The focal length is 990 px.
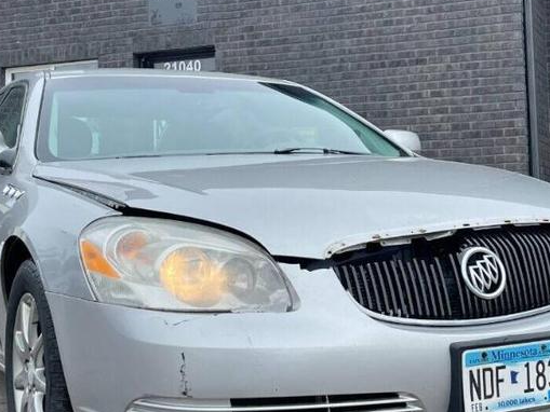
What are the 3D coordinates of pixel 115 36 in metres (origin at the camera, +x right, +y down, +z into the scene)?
(-1.71, -1.82, 10.58)

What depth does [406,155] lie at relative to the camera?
4.15 meters

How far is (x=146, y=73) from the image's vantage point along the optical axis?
4.20 meters

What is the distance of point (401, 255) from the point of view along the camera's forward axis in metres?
2.61

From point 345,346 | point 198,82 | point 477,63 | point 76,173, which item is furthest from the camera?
point 477,63

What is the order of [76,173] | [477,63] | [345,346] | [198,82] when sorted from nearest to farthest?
[345,346] → [76,173] → [198,82] → [477,63]

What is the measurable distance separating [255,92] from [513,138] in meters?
5.04

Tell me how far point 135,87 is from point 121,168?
93 cm

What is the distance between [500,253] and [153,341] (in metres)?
0.97

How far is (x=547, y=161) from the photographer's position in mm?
9711

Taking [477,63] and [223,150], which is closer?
[223,150]

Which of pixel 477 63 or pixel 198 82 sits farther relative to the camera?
pixel 477 63

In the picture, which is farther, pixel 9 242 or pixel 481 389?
pixel 9 242

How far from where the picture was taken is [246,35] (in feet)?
32.7

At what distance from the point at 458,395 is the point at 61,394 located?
3.61 feet

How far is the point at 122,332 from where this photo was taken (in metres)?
2.51

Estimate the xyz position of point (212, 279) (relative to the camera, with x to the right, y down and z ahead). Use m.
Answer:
(-0.16, 0.18, 2.51)

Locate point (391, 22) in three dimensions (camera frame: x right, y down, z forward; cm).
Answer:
(110, -174, 930)

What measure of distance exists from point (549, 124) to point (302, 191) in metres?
7.60

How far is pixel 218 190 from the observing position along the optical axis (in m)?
2.79

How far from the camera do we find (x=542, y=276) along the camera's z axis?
2.75 metres

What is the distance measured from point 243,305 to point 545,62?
7.97m

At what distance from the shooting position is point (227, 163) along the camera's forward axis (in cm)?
333
